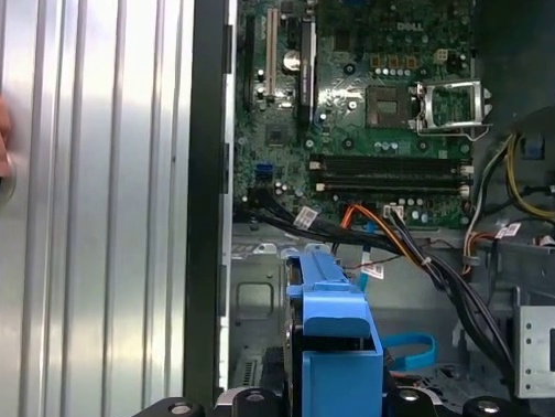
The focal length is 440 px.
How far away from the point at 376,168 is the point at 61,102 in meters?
0.323

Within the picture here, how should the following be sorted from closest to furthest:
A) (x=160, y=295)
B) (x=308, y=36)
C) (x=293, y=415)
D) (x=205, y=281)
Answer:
1. (x=293, y=415)
2. (x=205, y=281)
3. (x=308, y=36)
4. (x=160, y=295)

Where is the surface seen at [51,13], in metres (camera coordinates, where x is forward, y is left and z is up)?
(0.449, 0.232, 0.199)

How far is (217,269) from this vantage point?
270 millimetres

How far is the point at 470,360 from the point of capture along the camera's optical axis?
42.8 centimetres

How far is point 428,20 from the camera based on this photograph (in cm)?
43.1

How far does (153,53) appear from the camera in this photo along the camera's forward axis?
1.473 ft

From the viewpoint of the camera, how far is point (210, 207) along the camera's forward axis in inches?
10.61

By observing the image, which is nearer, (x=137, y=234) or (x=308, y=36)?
(x=308, y=36)

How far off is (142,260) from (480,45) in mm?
403

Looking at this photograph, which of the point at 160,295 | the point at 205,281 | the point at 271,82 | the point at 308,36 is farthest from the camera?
the point at 160,295

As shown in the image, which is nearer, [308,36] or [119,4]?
[308,36]

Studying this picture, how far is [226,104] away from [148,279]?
0.785 feet

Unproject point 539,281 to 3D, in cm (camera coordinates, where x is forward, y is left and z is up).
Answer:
(31.5, -19.4, -5.4)

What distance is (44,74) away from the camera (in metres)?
0.447

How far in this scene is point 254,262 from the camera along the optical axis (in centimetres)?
44.0

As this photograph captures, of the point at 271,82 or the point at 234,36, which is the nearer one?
the point at 234,36

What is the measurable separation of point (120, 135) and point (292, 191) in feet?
0.604

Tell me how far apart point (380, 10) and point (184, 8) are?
0.660 feet

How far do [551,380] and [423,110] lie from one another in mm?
256

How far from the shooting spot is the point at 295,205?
0.425 metres

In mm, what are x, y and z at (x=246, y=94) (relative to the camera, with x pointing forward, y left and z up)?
(426, 30, 111)

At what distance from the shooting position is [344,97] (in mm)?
429
